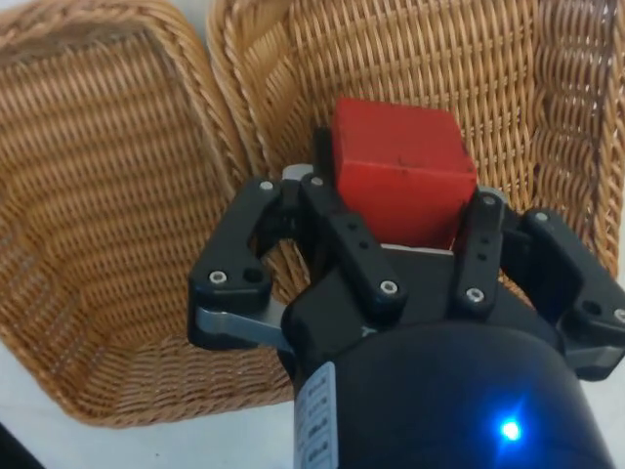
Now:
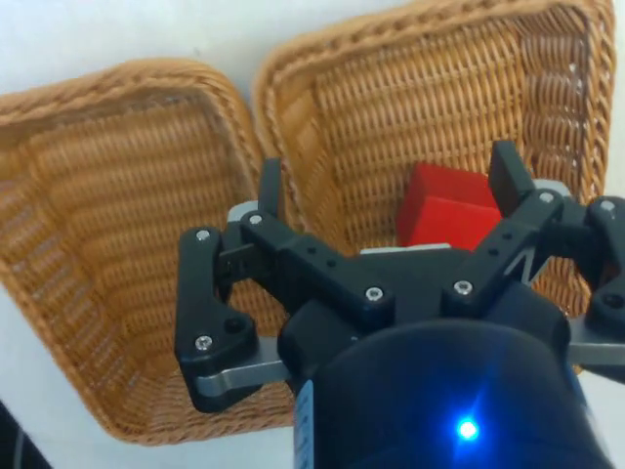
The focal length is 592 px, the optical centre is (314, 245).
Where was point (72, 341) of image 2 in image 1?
[21, 319]
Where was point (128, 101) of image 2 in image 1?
[65, 39]
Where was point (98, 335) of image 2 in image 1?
[52, 311]
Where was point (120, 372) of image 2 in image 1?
[81, 350]
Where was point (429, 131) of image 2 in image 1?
[424, 71]
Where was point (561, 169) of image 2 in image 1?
[577, 115]
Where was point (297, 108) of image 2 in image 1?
[265, 45]
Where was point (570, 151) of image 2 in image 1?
[590, 94]
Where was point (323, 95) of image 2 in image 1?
[297, 27]
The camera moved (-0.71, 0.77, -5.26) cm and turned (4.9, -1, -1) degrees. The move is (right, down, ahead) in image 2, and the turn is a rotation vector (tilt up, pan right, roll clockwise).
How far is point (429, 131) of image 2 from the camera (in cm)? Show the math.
In image 1: (424, 71)
Lens distortion: small
With the camera's turn undone = (424, 71) rotated by (-4.9, 1, 1) degrees = (435, 126)
Shift in x = 435 - 429 = 6 px, too small to triangulate
Depth ≈ 38.5 cm
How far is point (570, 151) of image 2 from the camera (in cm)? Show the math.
In image 1: (590, 94)
Lens distortion: small
With the camera's turn undone = (590, 94) rotated by (-4.9, 1, 1) degrees = (600, 151)
Shift in x = 600 - 570 = 30 px
Pixels from centre = 600 - 314 = 286 px
Depth = (focal length × move right - pixels from centre × move ahead) / shift = (592 × (-0.71) - 286 × (-5.26)) / 30 = (-420.32 - (-1504.36)) / 30 = 1084.04 / 30 = 36.1 cm
